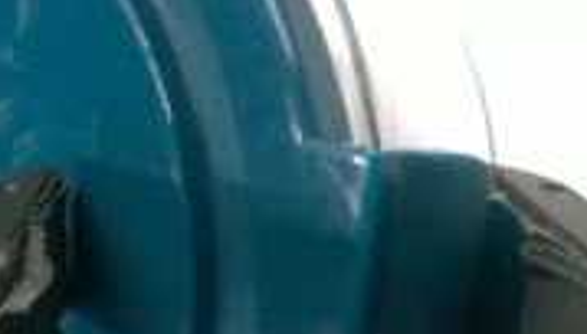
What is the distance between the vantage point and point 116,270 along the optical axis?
8.9 centimetres

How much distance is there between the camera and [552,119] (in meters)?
0.152

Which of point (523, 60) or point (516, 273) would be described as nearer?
point (516, 273)

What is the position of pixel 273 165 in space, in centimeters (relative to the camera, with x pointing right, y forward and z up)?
(-0.2, 7.2, 0.0)

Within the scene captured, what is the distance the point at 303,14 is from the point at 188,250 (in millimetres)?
29

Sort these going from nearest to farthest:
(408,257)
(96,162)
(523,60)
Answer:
(408,257)
(96,162)
(523,60)

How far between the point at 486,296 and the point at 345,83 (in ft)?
0.105

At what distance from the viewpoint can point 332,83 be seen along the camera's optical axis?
0.073m

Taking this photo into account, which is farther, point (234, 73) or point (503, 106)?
point (503, 106)

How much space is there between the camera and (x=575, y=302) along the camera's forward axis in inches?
3.02

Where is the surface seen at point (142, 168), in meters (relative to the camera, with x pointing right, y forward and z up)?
(-0.018, 0.084, 0.000)

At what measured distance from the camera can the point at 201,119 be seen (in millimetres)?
78

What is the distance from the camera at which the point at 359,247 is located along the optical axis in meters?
0.066

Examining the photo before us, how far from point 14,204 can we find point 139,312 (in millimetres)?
20

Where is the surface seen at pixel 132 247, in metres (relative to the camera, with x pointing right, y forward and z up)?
(-0.020, 0.086, -0.010)

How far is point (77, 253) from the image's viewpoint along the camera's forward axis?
0.312 feet

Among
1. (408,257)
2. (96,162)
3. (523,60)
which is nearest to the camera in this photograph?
(408,257)

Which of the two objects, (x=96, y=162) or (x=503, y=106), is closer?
(x=96, y=162)

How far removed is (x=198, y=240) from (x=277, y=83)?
20 mm

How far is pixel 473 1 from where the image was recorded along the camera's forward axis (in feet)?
0.557

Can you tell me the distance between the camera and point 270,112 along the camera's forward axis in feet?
0.237
